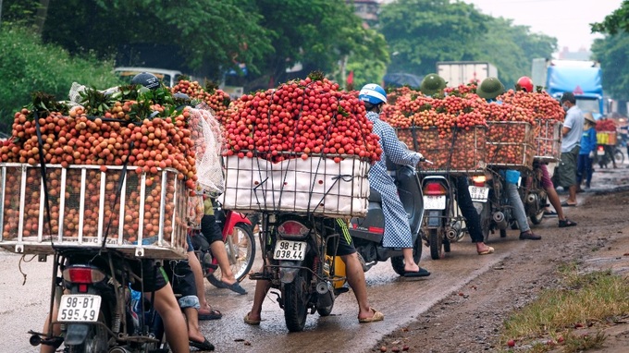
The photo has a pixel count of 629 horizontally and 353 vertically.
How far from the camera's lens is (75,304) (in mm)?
5625

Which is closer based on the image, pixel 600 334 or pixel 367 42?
pixel 600 334

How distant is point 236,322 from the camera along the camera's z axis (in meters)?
8.77

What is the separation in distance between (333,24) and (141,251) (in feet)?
127

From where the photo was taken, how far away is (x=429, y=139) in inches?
501

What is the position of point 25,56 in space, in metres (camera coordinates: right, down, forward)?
(-6.85, -2.84, 25.83)

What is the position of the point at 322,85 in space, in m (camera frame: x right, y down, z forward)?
(0.06, -0.67, 8.02)

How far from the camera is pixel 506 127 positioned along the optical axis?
1371 centimetres

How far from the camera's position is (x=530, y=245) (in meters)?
14.1

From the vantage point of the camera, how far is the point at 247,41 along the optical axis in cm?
3584

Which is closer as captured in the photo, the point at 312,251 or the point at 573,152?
the point at 312,251

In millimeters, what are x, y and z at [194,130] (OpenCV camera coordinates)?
(-778, -297, 7074)

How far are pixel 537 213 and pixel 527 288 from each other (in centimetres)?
655

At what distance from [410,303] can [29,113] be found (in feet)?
15.4

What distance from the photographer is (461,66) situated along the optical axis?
184 feet

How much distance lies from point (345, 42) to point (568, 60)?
1057cm

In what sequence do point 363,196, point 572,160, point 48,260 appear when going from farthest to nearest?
point 572,160 → point 48,260 → point 363,196

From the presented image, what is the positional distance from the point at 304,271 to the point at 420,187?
332 centimetres

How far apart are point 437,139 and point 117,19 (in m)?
23.6

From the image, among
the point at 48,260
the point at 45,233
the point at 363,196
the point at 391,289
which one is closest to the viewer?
the point at 45,233

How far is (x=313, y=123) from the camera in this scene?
7.82 m

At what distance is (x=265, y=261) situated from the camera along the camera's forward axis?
817cm

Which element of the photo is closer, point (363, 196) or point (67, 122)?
point (67, 122)
